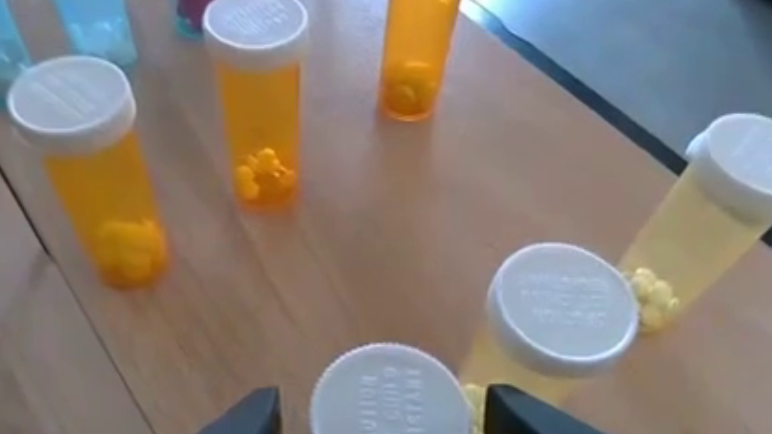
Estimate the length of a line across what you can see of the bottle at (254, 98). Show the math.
Physical span ≈ 2.2 cm
Opposite edges: (218, 98), (300, 98)
Apparent span = 300 − 218 = 82 px
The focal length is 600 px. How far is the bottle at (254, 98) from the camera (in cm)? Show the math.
Depth = focal length × physical span / apparent span = 600 × 2.2 / 82 = 16.1 cm
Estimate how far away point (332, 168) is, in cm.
19.9
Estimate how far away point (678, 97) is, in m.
1.79
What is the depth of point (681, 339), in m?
0.17
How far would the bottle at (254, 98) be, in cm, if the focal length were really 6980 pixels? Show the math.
Depth = focal length × physical span / apparent span = 6980 × 2.2 / 82 = 187.3 cm
